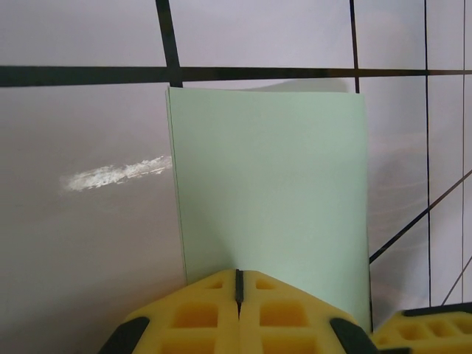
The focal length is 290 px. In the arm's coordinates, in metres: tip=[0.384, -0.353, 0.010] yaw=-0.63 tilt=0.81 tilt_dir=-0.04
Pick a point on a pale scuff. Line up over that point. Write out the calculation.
Pale scuff: pixel (118, 175)
Going straight down, the gripper lands at: (231, 281)
Offset right in the picture ≈ -0.036 m
Offset up in the picture ≈ 0.036 m
Picture right, in the arm's axes = (cos(yaw), sin(yaw)) = (cos(-0.63), sin(-0.63)) = (0.808, -0.589)
Picture up, in the arm's axes = (-sin(yaw), cos(yaw)) = (0.589, 0.808)
Move = offset right · picture right + offset up · picture up = -0.036 · (0.808, -0.589) + 0.036 · (0.589, 0.808) = (-0.008, 0.050) m
Goal = tip + move = (0.384, -0.353) + (-0.008, 0.050) = (0.376, -0.303) m
Distance to move = √((-0.008)² + 0.050²) = 0.051 m
Lined up to begin with (within 0.02 m)? 0.051 ≥ 0.02, so no
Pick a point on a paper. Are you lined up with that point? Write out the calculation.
Paper: pixel (269, 177)
Going straight down, the gripper lands at: (231, 281)
Offset right in the picture ≈ 0.017 m
Offset up in the picture ≈ 0.034 m
Picture right, in the arm's axes = (cos(yaw), sin(yaw)) = (cos(-0.63), sin(-0.63)) = (0.808, -0.589)
Picture up, in the arm's axes = (-sin(yaw), cos(yaw)) = (0.589, 0.808)
Move = offset right · picture right + offset up · picture up = 0.017 · (0.808, -0.589) + 0.034 · (0.589, 0.808) = (0.034, 0.017) m
Goal = tip + move = (0.384, -0.353) + (0.034, 0.017) = (0.418, -0.336) m
Distance to move = √(0.034² + 0.017²) = 0.038 m
Lined up (within 0.02 m)? 0.038 ≥ 0.02, so no
